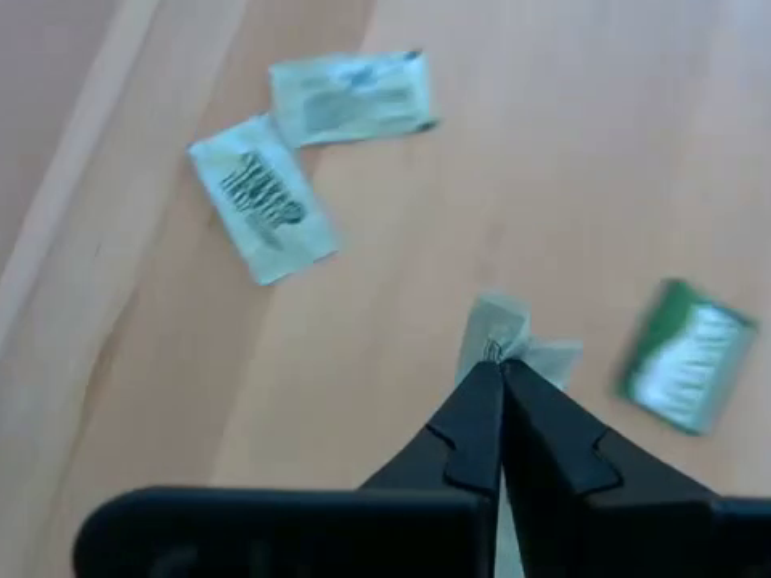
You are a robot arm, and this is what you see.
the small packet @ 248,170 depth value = 20 centimeters.
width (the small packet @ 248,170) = 3 centimeters.
